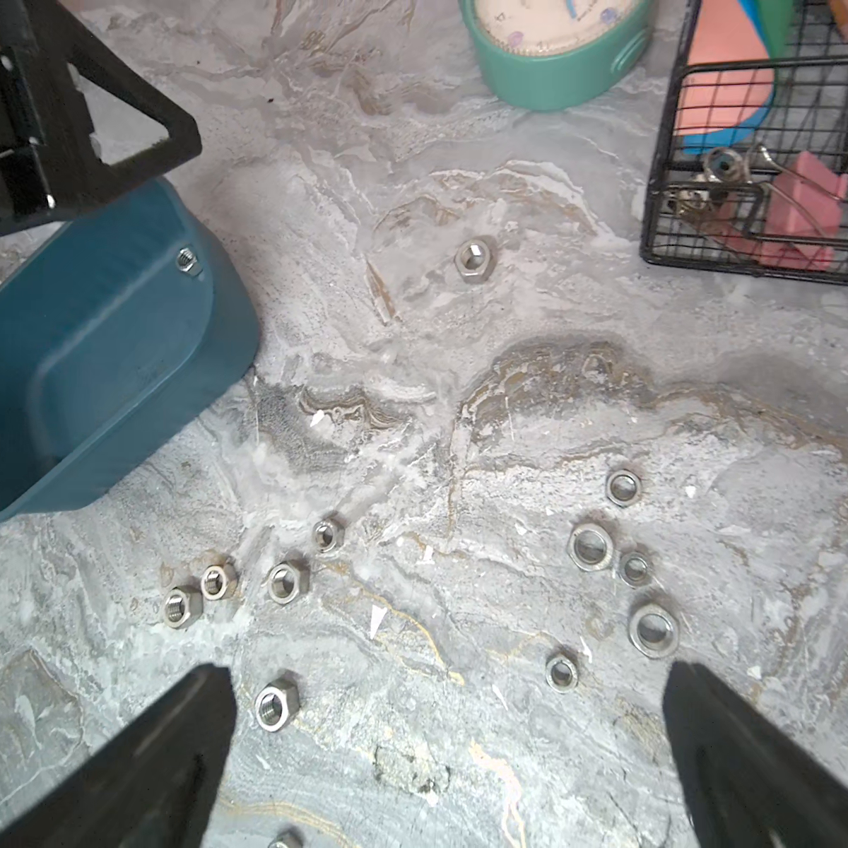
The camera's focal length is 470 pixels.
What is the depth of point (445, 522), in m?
0.30
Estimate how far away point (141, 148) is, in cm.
18.5
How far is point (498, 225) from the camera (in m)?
0.33
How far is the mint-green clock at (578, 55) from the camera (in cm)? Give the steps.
Actual span ≈ 10.5 cm
Edges: (477, 55), (639, 55)
Span in the image = 639 - 477 = 162 px
Depth = focal length · actual span / span in the image = 470 · 10.5 / 162 = 30.5 cm
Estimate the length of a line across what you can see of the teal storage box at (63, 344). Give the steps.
Actual span ≈ 17.6 cm
Edges: (8, 279), (153, 450)
Span in the image = √((153 - 8)² + (450 - 279)²) = 224 px
